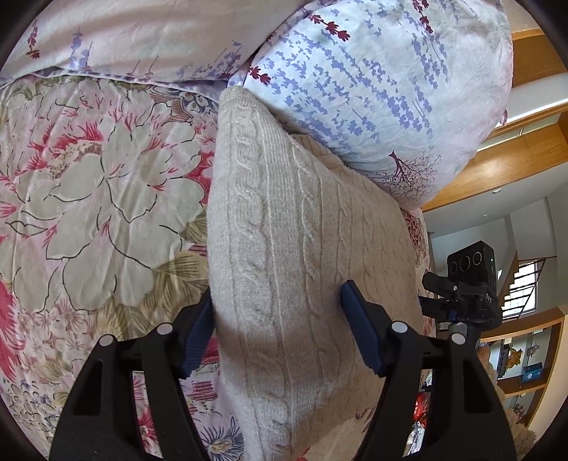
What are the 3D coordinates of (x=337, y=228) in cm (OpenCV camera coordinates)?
(3.4, -0.2, 13.1)

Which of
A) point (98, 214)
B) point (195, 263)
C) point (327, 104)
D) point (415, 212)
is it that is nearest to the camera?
point (98, 214)

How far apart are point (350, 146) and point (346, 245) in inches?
3.97

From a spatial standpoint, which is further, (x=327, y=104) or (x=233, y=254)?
(x=327, y=104)

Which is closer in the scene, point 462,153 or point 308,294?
point 308,294

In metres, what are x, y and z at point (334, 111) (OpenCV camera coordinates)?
(0.040, -0.093, 0.147)

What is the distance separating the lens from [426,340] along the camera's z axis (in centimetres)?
6.5

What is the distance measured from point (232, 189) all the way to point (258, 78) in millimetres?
96

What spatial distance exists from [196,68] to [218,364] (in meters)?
0.184

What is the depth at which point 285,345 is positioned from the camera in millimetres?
88

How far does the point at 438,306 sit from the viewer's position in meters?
0.229

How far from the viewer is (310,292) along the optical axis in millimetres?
101

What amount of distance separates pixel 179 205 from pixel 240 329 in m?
0.072

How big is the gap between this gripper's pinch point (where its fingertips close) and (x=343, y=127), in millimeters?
134

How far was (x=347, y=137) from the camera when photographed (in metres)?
0.169

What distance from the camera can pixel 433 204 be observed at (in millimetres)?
1300

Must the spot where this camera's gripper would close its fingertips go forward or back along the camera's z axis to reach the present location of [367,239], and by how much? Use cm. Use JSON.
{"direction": "forward", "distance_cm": 2.5}

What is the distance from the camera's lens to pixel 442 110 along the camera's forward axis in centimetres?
15.2

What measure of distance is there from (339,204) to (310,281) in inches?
2.42

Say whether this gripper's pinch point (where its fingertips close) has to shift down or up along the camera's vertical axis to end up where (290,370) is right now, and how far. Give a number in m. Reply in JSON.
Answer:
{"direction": "down", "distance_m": 0.030}

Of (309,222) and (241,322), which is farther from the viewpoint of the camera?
(309,222)

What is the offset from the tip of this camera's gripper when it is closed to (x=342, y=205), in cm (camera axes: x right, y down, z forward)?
(4.0, -5.3, 1.2)

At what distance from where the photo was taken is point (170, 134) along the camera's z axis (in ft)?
0.370

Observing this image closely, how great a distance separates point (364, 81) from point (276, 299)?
0.530 ft

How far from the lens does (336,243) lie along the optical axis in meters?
0.126

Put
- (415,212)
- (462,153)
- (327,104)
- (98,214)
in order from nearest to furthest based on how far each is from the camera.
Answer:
1. (98,214)
2. (327,104)
3. (462,153)
4. (415,212)

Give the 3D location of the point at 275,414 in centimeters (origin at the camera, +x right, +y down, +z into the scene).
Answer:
(-0.3, 8.8, 7.7)
